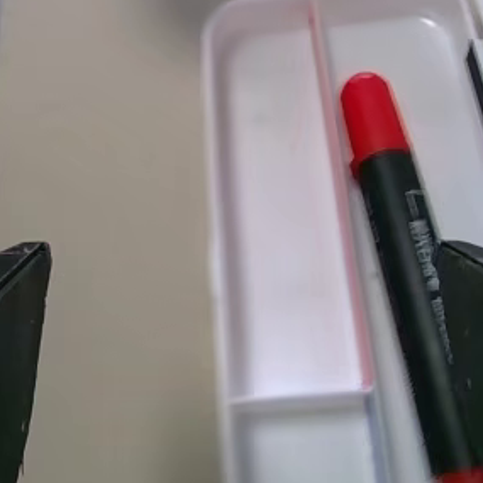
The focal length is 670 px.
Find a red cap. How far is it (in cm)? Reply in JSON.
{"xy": [375, 127], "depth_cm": 19.6}
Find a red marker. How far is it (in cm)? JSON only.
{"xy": [382, 165], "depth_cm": 18.9}
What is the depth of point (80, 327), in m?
0.199
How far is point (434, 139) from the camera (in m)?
0.203
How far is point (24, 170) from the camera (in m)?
0.227
